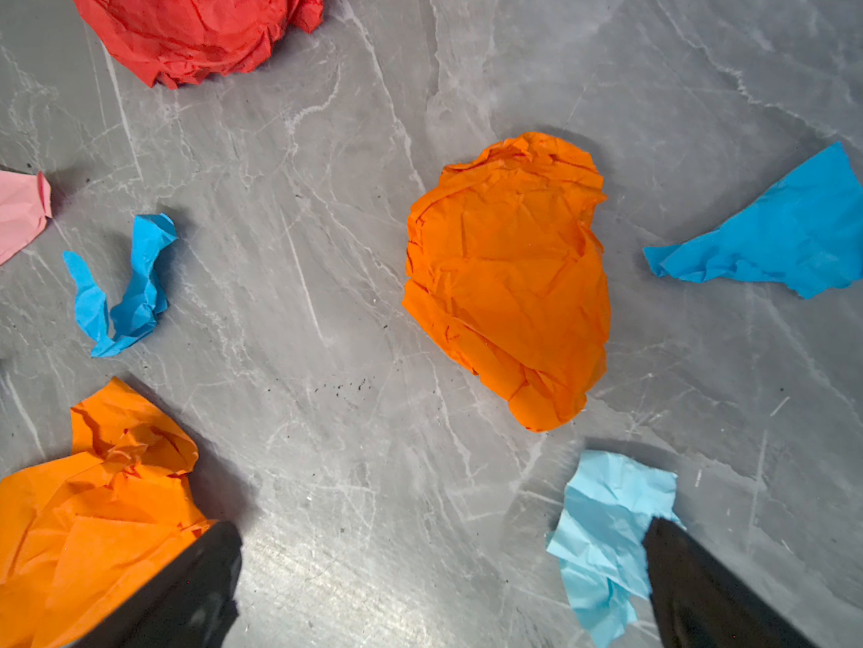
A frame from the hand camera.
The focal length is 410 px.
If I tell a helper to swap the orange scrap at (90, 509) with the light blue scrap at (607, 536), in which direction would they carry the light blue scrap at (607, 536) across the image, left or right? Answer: Left
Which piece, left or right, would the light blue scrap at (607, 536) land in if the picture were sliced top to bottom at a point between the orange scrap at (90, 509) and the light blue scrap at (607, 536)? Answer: Right
